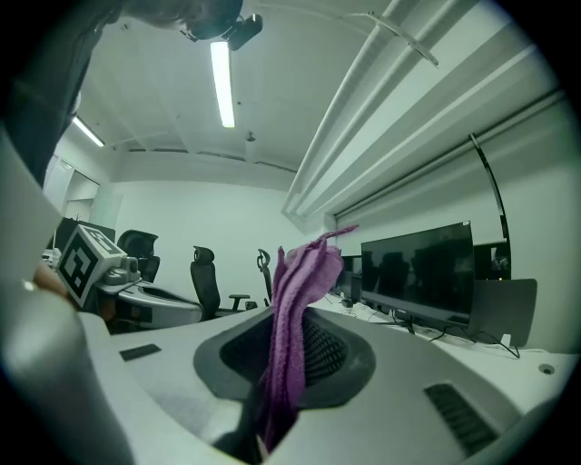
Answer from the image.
the cloth located at [295, 317] depth (m) = 0.08
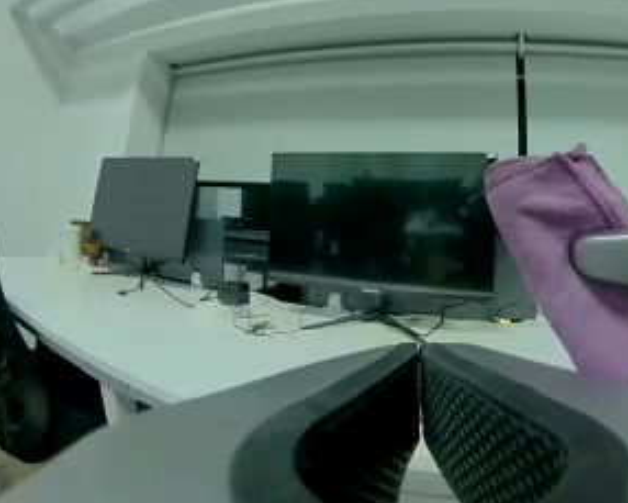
the spot at [110, 154] depth (m) = 1.59
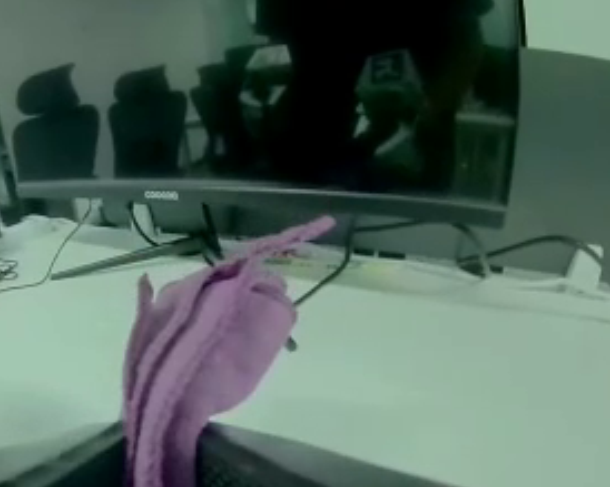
the cloth located at [192, 363] depth (m) = 0.09
